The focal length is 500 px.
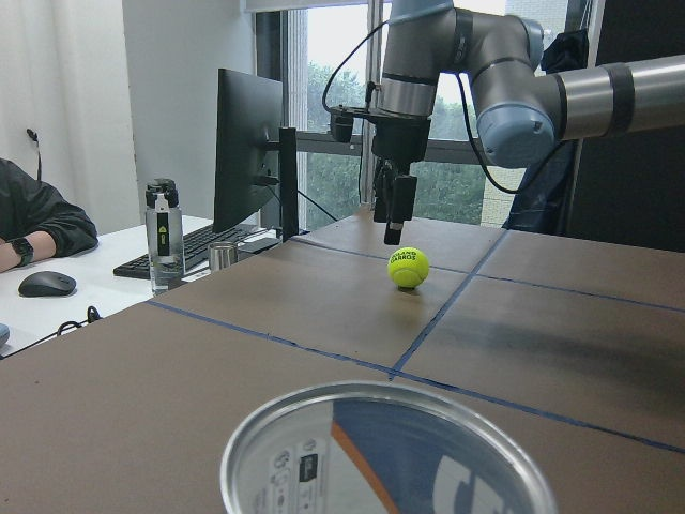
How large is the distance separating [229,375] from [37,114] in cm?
234.8

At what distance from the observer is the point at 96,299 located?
1.003m

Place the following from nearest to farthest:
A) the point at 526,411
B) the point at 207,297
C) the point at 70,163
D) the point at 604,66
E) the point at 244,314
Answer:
the point at 526,411 → the point at 604,66 → the point at 244,314 → the point at 207,297 → the point at 70,163

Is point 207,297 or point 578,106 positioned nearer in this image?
point 578,106

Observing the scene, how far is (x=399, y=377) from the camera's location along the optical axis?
0.563 m

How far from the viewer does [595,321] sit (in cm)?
72.4

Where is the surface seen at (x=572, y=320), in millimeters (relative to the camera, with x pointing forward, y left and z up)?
(726, -334, -89)

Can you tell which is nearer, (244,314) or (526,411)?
(526,411)

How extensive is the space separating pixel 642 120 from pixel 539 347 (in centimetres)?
29.2

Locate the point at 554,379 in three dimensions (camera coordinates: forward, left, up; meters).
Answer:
(0.566, -0.241, -0.136)

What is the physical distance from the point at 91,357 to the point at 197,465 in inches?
9.67

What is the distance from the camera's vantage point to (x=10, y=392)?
19.98 inches

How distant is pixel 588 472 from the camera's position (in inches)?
16.54

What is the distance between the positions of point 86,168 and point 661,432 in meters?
2.516

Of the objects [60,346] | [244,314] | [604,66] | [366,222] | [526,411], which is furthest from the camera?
[366,222]

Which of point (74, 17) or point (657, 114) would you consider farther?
point (74, 17)

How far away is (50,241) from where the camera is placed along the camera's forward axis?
4.015 feet

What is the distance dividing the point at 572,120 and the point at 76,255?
118.8cm

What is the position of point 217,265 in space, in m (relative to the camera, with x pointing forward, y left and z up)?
(0.970, 0.244, -0.010)

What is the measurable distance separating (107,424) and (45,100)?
7.817 feet

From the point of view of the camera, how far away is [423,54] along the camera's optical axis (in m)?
0.576

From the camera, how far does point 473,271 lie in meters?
0.933

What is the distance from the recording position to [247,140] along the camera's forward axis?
3.578ft
